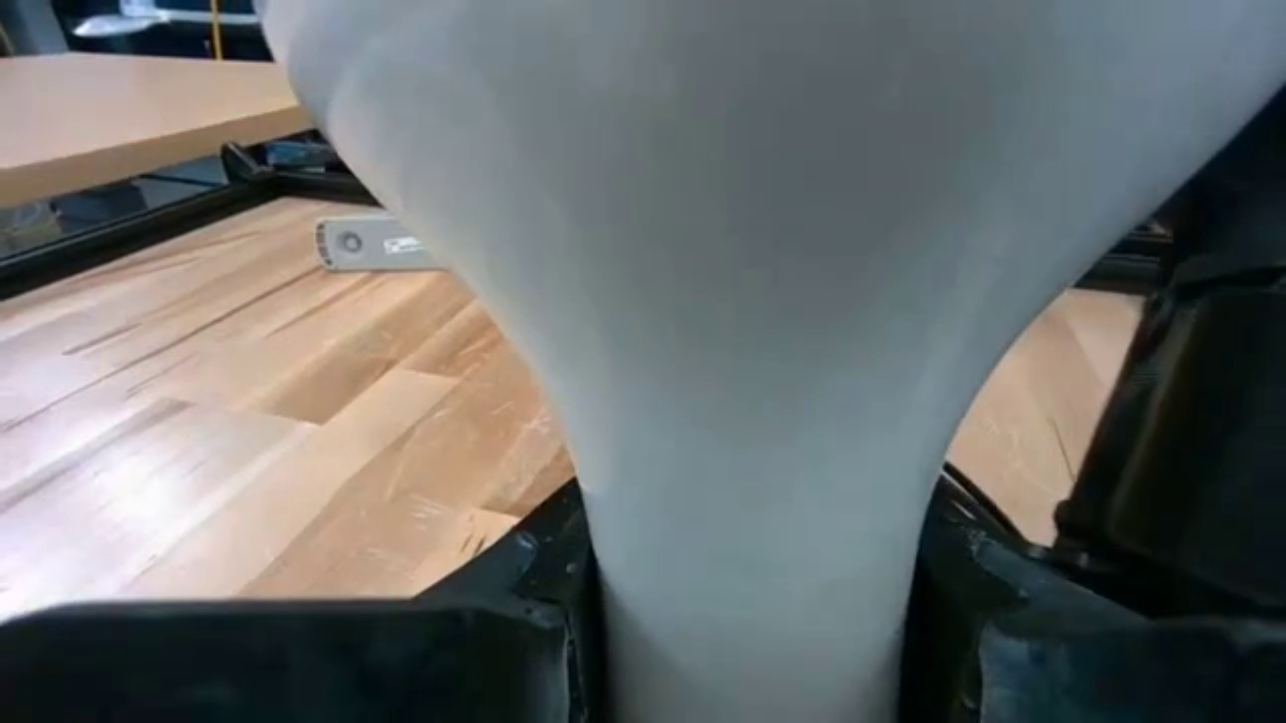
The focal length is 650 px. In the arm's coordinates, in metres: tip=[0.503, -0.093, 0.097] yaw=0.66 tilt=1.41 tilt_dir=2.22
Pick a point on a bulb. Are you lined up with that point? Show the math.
Bulb: pixel (764, 302)
Where the gripper would land, going straight down: below the picture
Gap right in the picture ≈ -0.003 m
Gap up in the picture ≈ -0.040 m (measured parallel to the ground, though from here the point appears above the landing spot)
Picture right, in the arm's axes = (cos(yaw), sin(yaw)) = (cos(0.66), sin(0.66)) = (0.790, 0.613)
Picture up, in the arm's axes = (-sin(yaw), cos(yaw)) = (-0.613, 0.790)
Move = gap right × picture right + gap up × picture up = -0.003 × (0.790, 0.613) + (-0.040) × (-0.613, 0.790) = (0.022, -0.033) m
New position = tip + move = (0.503, -0.093) + (0.022, -0.033) = (0.525, -0.126) m
Distance to move = √(0.022² + (-0.033)²) = 0.040 m
Lined up (within 0.02 m)? 0.040 ≥ 0.02, so no
